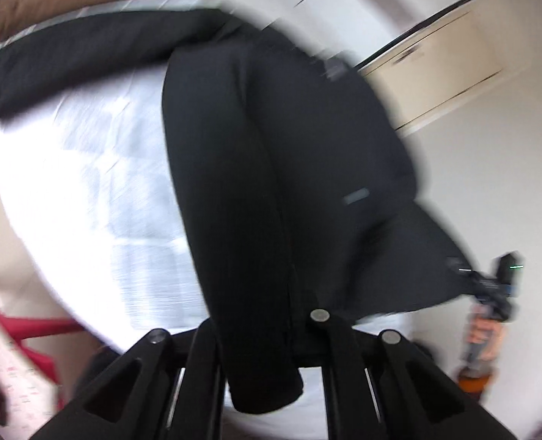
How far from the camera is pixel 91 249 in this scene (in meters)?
0.127

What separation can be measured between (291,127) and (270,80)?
0.069 m

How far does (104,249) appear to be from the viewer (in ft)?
0.437

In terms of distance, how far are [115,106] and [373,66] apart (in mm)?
2622

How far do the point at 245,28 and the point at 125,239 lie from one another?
39.8cm

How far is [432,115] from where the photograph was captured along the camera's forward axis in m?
2.116

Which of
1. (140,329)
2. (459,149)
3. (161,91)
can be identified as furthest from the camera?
(459,149)

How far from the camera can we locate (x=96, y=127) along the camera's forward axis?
149mm

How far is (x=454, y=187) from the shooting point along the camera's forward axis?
1640mm

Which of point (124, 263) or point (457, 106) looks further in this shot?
point (457, 106)

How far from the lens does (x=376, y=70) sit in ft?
6.888

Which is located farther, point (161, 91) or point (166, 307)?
point (161, 91)

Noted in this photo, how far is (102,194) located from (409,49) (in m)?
2.813

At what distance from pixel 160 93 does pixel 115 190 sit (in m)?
0.124

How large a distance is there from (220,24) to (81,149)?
11.09 inches

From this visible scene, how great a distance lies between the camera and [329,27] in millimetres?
1665

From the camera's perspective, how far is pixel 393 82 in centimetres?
211.4

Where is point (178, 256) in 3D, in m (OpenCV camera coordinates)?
(-0.072, 0.029, 0.171)

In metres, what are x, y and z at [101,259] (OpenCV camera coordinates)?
(-0.117, 0.028, 0.130)

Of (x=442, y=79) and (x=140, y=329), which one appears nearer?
(x=140, y=329)

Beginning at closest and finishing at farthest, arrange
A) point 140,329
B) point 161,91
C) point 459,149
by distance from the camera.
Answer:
point 140,329
point 161,91
point 459,149

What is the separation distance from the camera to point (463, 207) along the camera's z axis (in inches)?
60.43

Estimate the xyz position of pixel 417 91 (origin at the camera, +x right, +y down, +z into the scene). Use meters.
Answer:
(1.707, -1.481, 2.029)
